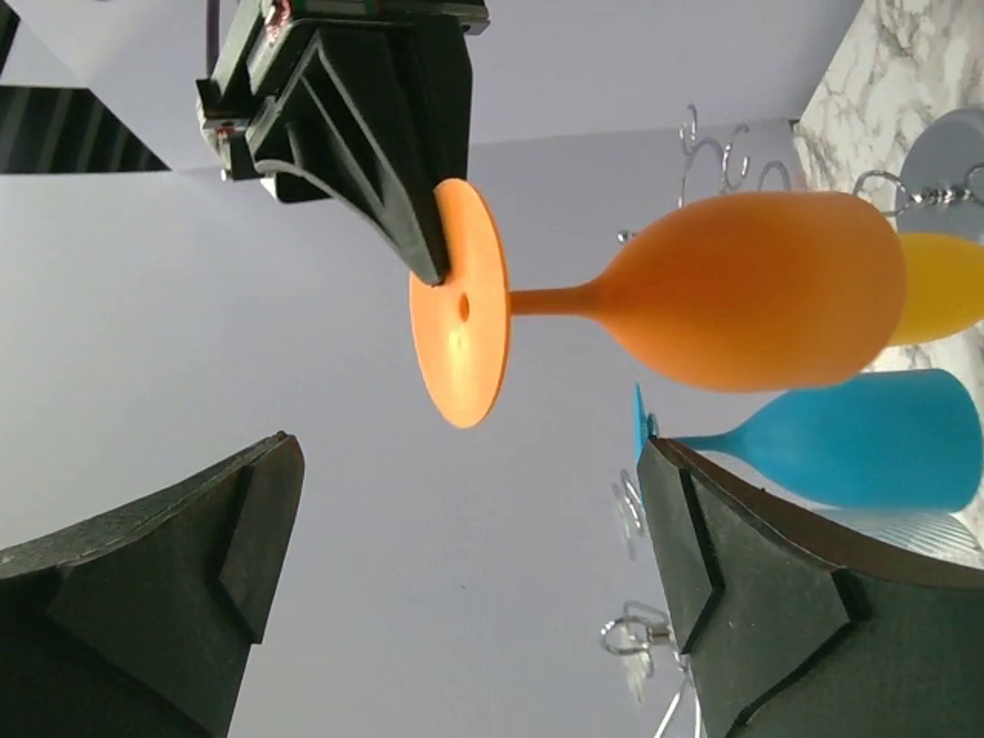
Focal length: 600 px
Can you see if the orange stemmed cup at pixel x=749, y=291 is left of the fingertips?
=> no
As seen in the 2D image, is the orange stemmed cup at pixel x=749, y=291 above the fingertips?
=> yes
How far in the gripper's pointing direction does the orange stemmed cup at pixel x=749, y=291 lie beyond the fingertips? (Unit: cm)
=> 6.5 cm
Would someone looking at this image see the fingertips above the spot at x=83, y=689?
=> yes
